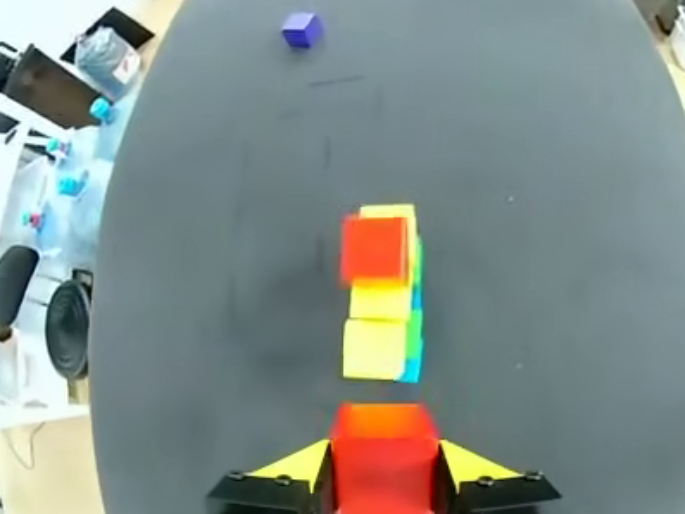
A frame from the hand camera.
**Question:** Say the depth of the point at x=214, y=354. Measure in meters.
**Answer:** 0.307 meters.

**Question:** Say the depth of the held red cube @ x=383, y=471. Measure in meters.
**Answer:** 0.090 meters.

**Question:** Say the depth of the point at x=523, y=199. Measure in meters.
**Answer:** 0.271 meters.

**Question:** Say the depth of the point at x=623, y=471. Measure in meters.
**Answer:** 0.196 meters.

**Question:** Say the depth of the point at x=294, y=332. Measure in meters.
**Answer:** 0.293 meters.

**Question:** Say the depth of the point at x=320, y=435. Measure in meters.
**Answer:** 0.269 meters.

